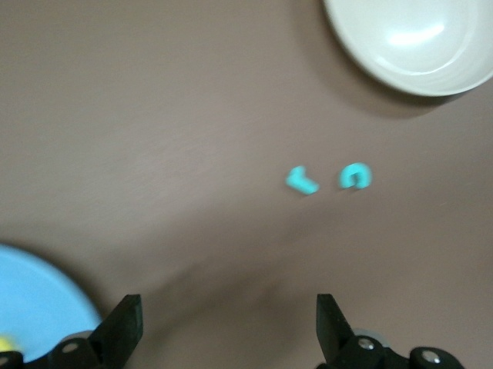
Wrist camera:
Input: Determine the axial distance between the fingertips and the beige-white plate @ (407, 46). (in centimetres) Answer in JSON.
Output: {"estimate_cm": 13.2}
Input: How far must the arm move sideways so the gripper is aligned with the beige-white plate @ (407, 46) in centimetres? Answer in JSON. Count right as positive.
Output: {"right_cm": 16.0}
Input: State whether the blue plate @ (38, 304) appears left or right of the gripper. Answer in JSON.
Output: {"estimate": "left"}
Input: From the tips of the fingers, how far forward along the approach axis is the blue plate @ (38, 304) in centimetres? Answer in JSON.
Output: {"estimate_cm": 4.8}
